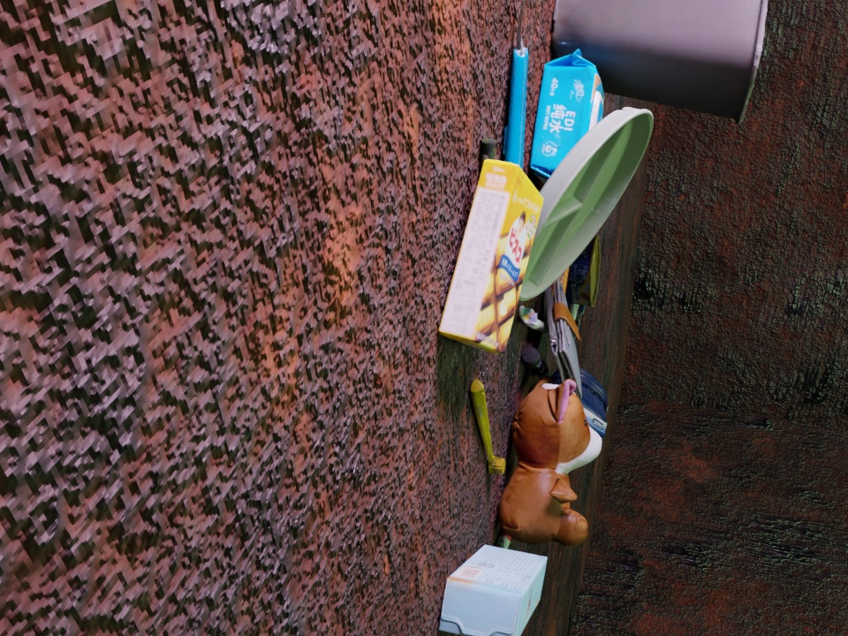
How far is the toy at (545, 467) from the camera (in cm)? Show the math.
Edges: (564, 379), (540, 543)
True size ~ 19.8 cm
Apparent size = sqrt((564 - 540)**2 + (543 - 379)**2) = 166 px
Focal length ~ 810 px
Distance = focal length * true size / apparent size = 810 * 19.8 / 166 = 96.6 cm
